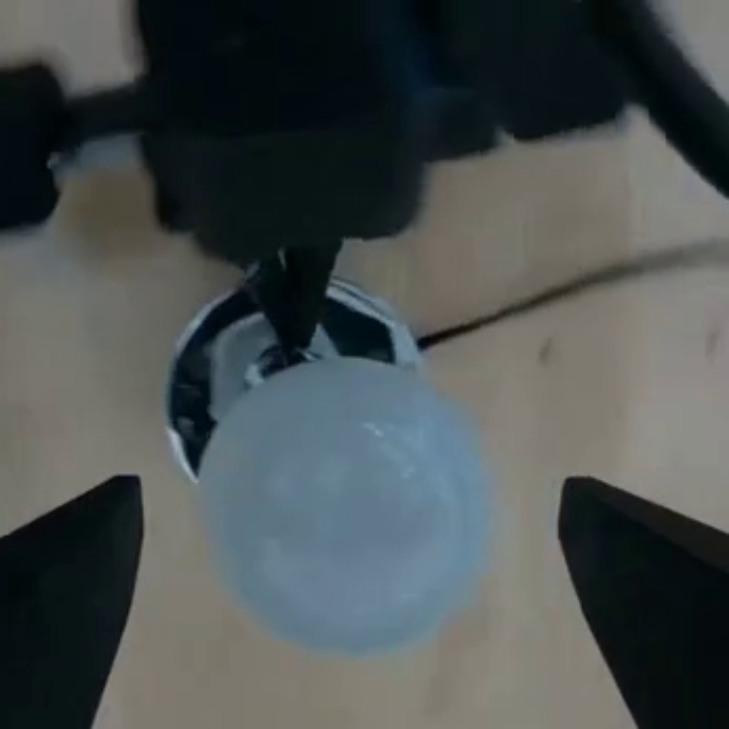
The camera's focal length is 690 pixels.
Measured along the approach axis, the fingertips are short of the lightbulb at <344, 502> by 14 millimeters.
